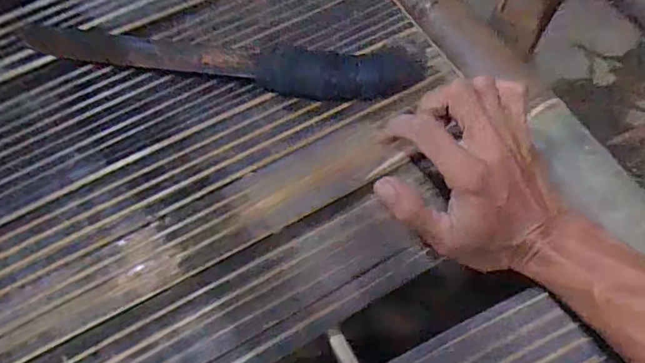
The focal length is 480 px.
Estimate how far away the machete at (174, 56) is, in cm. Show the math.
Opposite edges: (32, 48), (425, 74)
Real size ≈ 35.0 cm
Size in pixels = √((425 - 32)² + (74 - 48)²) = 394 px
Depth = focal length · real size / size in pixels = 480 · 35.0 / 394 = 42.6 cm
